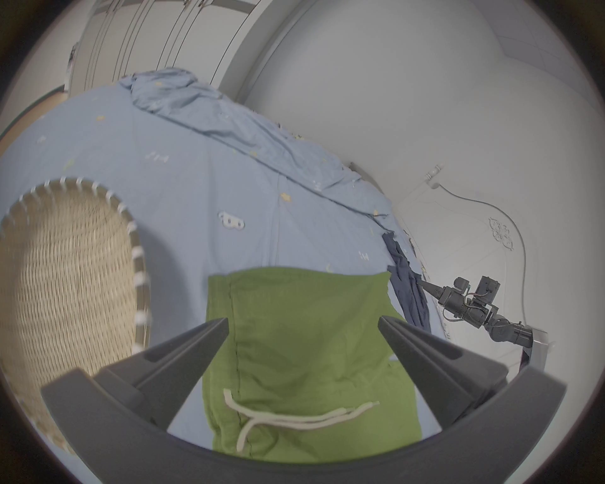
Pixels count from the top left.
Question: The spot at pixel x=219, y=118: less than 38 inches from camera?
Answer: yes

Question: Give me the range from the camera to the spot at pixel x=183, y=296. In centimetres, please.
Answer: The depth is 16.8 centimetres.

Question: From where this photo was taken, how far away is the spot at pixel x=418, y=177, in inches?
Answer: Close to 45.0 inches.

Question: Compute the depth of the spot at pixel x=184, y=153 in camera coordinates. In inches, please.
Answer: 11.5 inches.

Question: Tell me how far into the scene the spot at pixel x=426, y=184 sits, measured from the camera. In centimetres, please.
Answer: The spot at pixel x=426, y=184 sits about 106.0 centimetres away.

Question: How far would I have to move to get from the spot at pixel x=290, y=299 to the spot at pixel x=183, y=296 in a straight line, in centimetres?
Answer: Straight line: 15.2 centimetres.

